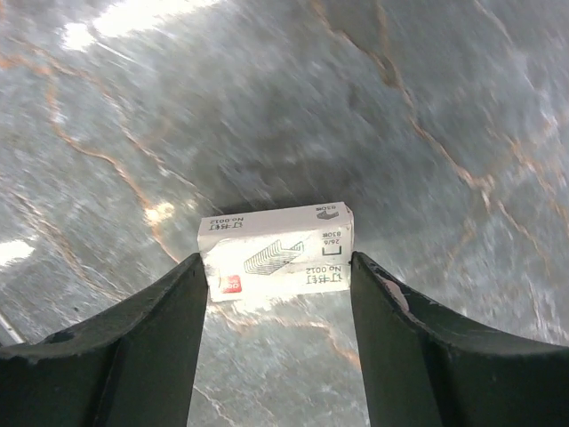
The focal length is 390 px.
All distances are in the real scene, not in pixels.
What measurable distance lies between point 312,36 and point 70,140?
0.304 ft

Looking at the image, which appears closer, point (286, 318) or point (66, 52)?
point (66, 52)

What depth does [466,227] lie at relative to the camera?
15.8 cm

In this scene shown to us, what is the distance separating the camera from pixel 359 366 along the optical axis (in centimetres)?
19.7

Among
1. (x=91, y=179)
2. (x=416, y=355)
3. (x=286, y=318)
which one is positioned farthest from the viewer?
(x=286, y=318)

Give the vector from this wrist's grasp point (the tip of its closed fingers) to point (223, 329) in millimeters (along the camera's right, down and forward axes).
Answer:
(-26, 36, 34)

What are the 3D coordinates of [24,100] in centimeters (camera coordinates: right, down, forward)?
(-9.0, -3.9, 13.1)

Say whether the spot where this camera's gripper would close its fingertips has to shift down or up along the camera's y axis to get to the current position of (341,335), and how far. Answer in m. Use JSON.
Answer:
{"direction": "down", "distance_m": 0.040}

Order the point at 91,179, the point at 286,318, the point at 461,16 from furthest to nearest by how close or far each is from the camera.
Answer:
1. the point at 286,318
2. the point at 91,179
3. the point at 461,16

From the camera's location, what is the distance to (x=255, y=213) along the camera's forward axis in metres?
0.14

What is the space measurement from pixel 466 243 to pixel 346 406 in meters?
0.12

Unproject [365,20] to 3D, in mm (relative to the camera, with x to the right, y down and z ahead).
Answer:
(26, -61, 121)

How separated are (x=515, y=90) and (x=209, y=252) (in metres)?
0.12

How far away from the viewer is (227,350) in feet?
0.62

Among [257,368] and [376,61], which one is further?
[257,368]

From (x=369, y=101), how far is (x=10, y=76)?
12.2 centimetres

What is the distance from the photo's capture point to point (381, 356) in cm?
10.0

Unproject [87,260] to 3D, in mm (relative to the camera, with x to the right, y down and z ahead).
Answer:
(-84, 20, 163)

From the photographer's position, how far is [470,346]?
0.204 ft

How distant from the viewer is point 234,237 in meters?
0.14

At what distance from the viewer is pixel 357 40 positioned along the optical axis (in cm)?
12.4

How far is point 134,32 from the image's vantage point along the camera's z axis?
0.12 metres

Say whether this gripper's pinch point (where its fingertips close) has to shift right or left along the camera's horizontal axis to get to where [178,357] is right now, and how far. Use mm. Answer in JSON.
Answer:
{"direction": "left", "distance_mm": 26}

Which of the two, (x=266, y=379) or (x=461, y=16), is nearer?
(x=461, y=16)

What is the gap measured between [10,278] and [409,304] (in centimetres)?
16.8

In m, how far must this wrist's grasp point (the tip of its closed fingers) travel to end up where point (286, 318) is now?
0.04

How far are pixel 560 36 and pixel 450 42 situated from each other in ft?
0.12
